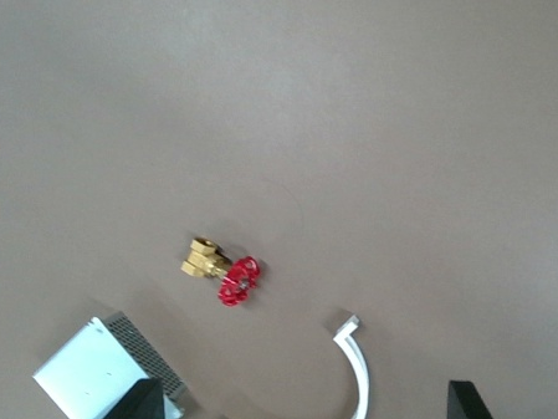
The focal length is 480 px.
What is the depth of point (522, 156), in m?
0.453
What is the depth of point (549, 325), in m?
0.465
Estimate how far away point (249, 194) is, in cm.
48.3
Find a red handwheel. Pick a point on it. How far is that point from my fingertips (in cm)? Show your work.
Where the fingertips would meet: pixel (305, 406), depth ≈ 16.4 cm
Red handwheel: pixel (241, 275), depth ≈ 44.9 cm
Ahead = object depth − fingertip depth = 44.9 − 16.4 = 28.5 cm
Right of the fingertips ≈ -7.7 cm
Down from the fingertips ≈ -1.4 cm
Straight-line distance = √(ahead² + right² + down²) = √(28.5² + (-7.7)² + (-1.4)²) = 29.6 cm
